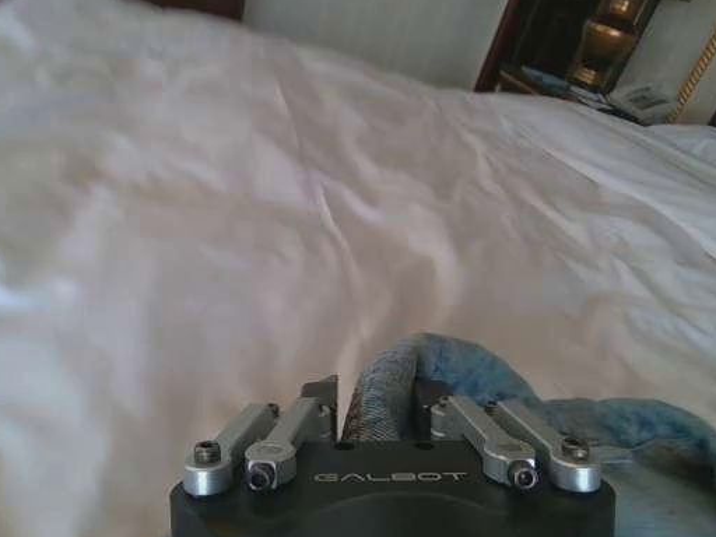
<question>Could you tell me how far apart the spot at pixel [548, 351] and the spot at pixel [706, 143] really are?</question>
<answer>about 139.7 cm</answer>
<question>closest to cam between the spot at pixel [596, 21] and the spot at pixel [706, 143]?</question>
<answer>the spot at pixel [706, 143]</answer>
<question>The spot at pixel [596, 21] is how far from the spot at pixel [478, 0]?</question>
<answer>about 127.5 cm</answer>
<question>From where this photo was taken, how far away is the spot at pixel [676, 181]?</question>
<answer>about 95.3 cm</answer>
